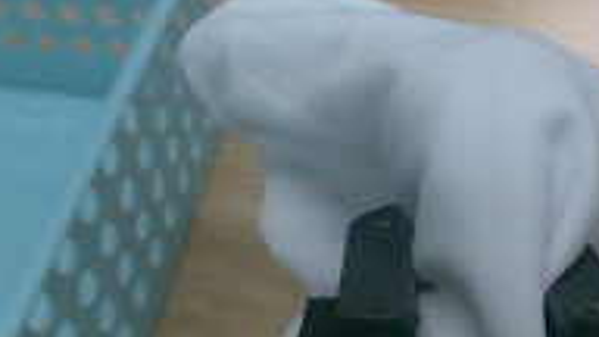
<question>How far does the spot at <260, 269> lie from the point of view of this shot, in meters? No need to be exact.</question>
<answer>0.24 m</answer>
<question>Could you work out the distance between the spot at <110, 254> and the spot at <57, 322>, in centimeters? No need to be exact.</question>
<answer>3 cm</answer>
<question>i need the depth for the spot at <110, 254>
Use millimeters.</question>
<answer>191 mm</answer>
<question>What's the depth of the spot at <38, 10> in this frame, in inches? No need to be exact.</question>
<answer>11 in</answer>
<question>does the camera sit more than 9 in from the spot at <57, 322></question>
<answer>no</answer>
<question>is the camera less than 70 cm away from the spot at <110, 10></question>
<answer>yes</answer>
